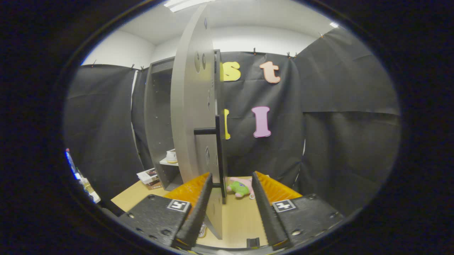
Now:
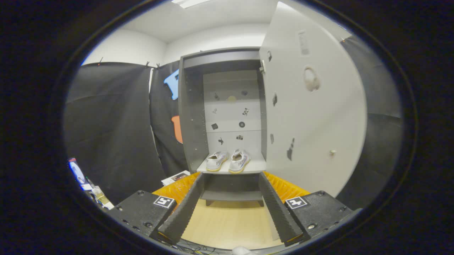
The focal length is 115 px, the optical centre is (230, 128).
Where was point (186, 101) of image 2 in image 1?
[152, 101]
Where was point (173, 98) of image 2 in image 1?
hidden
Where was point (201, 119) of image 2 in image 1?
[169, 118]
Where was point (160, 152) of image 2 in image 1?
[139, 148]
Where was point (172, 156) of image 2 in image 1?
[149, 152]
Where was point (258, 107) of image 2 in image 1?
[217, 106]
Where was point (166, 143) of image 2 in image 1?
[144, 140]
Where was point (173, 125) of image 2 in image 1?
hidden
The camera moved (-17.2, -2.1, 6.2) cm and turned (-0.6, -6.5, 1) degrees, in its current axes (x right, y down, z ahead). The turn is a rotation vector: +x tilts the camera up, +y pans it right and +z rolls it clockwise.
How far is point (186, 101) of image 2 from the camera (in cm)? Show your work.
In image 1: (152, 101)
Lens distortion: too large to triangulate
Depth ≈ 49.8 cm
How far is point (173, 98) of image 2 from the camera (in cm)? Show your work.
In image 1: hidden, so can't triangulate
Depth ≈ 99.6 cm
